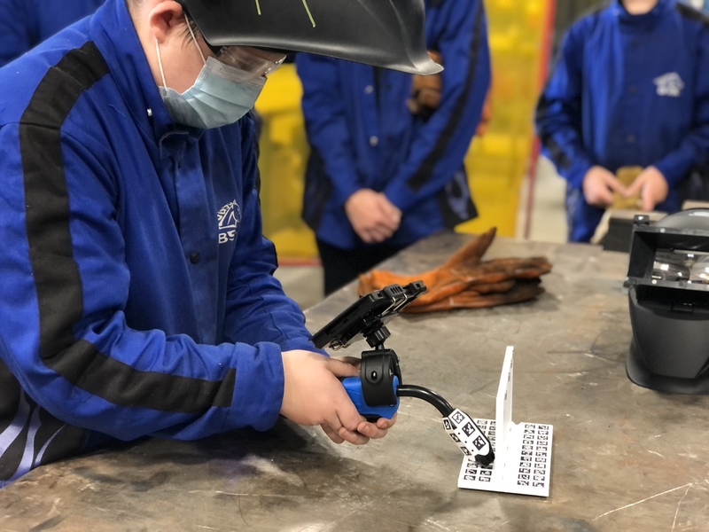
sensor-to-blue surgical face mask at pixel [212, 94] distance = 155 cm
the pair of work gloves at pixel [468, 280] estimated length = 34 cm
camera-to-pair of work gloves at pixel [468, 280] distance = 221 cm
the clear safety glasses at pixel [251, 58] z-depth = 153 cm
